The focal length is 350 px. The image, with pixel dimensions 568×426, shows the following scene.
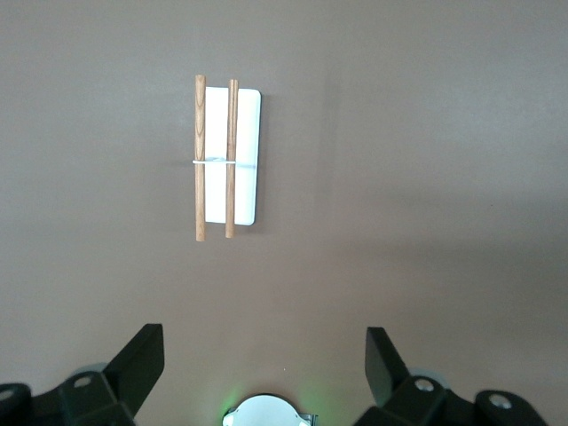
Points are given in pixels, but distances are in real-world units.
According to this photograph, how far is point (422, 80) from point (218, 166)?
1.257ft

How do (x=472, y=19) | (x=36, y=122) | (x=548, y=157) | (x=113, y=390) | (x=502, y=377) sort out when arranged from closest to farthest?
(x=113, y=390), (x=472, y=19), (x=548, y=157), (x=36, y=122), (x=502, y=377)

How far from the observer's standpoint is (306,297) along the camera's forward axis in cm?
67.2

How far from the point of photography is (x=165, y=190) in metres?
0.646

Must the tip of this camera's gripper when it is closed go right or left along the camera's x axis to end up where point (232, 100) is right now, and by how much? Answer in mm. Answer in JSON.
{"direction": "left", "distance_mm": 69}

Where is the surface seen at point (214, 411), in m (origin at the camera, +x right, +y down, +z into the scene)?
(-0.157, 0.422, 0.741)

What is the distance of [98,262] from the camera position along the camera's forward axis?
0.685 m

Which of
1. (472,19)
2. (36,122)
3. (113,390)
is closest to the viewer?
(113,390)

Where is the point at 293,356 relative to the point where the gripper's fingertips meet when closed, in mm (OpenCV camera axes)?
(24, 223, 536)

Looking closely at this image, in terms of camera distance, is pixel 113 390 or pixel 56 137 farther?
pixel 56 137

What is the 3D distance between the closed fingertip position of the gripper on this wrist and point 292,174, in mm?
481

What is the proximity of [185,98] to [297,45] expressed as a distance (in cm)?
21.7

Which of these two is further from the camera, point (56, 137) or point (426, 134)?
point (56, 137)

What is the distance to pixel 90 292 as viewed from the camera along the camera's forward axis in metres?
0.700

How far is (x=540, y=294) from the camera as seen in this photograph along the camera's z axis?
639mm

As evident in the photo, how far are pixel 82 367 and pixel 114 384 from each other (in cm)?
78.1

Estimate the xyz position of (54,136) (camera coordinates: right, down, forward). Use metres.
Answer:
(-0.435, -0.151, 0.638)

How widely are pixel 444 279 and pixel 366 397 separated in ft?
0.971

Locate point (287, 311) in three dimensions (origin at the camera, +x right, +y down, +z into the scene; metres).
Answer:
(0.002, 0.188, 0.681)

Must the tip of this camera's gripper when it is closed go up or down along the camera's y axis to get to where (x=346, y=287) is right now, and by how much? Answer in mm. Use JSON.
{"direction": "down", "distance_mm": 73}

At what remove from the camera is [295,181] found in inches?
24.67

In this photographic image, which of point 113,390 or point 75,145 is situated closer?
point 113,390

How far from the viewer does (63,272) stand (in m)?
0.694

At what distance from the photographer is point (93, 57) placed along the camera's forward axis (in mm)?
604

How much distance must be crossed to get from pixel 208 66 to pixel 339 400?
2.306ft

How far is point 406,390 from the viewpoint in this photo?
111 millimetres

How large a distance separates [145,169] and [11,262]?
35.3cm
